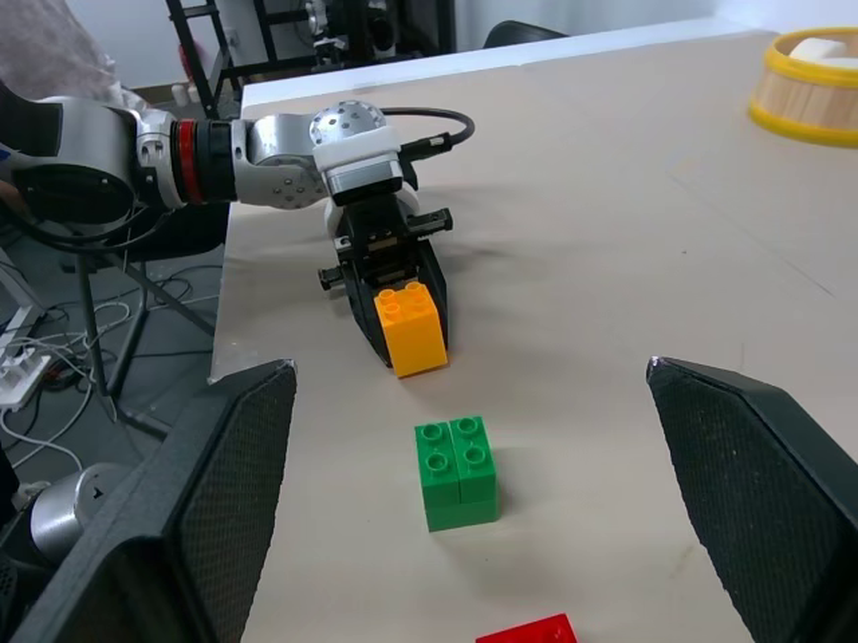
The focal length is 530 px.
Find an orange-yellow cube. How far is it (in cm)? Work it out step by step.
Pixel: (409, 320)
Opposite edges: (400, 289), (424, 370)
Apparent size = √((424 - 400)² + (370 - 289)²) = 84 px
Actual size ≈ 4.8 cm
Distance = focal length × actual size / apparent size = 530 × 4.8 / 84 = 30.3 cm
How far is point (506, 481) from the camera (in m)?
0.250
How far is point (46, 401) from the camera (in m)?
1.443
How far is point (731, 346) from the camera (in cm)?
29.9
